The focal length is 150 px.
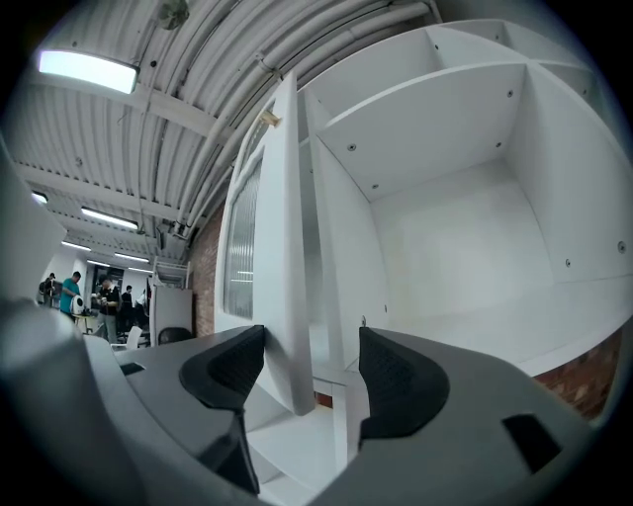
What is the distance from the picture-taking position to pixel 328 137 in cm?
20.2

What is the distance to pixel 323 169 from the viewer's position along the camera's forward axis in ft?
0.607

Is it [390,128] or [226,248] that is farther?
[226,248]

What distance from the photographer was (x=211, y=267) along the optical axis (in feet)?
4.490

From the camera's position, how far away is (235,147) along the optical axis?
997 mm

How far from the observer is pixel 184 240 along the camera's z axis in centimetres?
237.5

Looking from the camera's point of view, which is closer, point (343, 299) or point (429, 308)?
point (343, 299)

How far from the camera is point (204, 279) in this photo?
4.915 feet

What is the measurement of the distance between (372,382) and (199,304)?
84.55 inches

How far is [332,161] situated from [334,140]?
0.112 feet

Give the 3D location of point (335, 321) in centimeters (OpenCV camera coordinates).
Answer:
(1.8, 6.3, 12.9)

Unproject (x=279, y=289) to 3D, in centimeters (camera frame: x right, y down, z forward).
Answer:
(-2.4, 2.4, 9.4)

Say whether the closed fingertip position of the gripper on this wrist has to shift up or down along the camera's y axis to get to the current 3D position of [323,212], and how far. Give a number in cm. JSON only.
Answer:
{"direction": "up", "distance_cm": 9.7}

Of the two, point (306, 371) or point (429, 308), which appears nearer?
point (306, 371)

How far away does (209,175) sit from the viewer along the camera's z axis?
119.4cm

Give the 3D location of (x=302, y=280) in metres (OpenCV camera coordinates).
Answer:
(-0.009, 0.018, 0.096)

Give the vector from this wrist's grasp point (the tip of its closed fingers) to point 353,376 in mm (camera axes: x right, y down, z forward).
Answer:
(39, 55, 1)

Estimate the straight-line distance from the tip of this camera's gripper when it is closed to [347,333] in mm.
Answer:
51

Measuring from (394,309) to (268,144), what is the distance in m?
0.356

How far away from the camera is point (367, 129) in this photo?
186 mm

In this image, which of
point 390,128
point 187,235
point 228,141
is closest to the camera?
point 390,128

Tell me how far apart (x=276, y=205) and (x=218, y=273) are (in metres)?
0.267

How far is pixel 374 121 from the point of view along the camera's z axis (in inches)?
6.72

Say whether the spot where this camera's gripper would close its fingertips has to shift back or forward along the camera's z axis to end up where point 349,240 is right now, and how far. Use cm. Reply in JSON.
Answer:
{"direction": "forward", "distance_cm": 8.3}

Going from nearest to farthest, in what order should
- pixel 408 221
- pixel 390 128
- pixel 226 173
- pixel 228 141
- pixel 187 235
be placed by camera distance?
pixel 390 128
pixel 408 221
pixel 228 141
pixel 226 173
pixel 187 235

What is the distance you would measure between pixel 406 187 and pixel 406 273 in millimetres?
201

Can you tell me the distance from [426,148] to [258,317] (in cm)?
35.8
